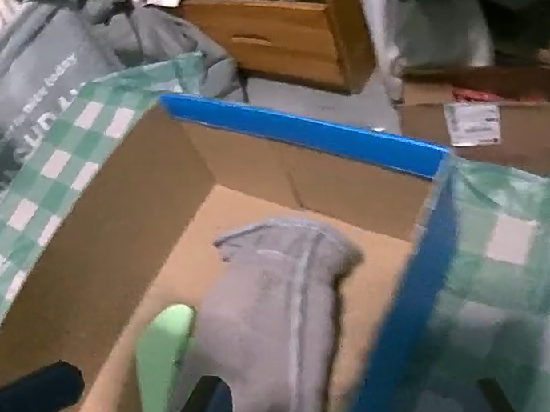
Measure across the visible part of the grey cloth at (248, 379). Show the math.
Actual size ~ 9.0 cm
Edges: (181, 366), (325, 394)
Size in pixels = sqrt((325 - 181)**2 + (394 - 366)**2) = 147 px
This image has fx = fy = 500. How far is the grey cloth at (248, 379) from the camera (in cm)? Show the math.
Depth = focal length * actual size / size in pixels = 500 * 9.0 / 147 = 30.6 cm
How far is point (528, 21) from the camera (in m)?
0.746
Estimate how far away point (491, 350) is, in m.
0.299
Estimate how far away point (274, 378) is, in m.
0.281
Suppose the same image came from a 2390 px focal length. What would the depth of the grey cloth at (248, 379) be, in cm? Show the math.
Depth = focal length * actual size / size in pixels = 2390 * 9.0 / 147 = 146.3 cm
